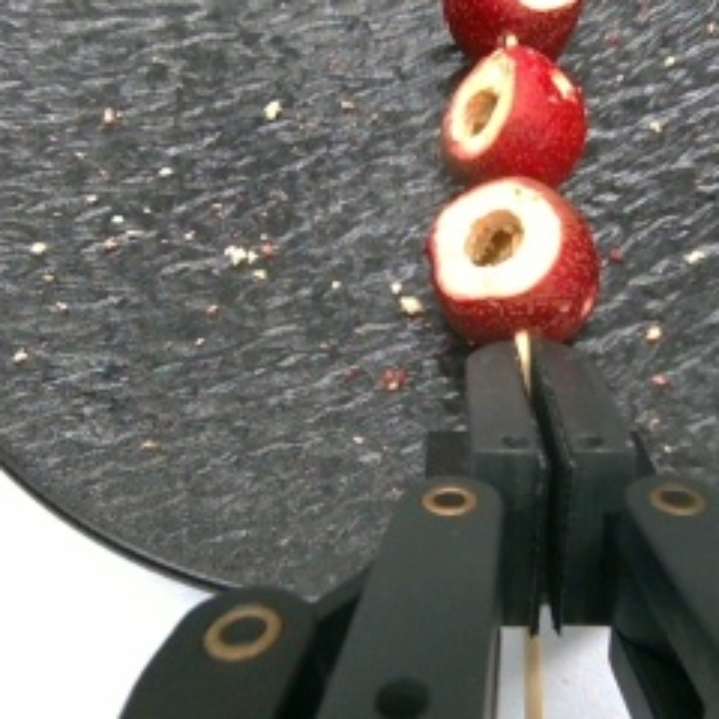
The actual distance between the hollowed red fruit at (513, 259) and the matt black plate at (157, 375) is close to 69 mm.
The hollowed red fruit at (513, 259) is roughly 25 mm across.
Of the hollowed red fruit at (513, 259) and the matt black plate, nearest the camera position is the hollowed red fruit.
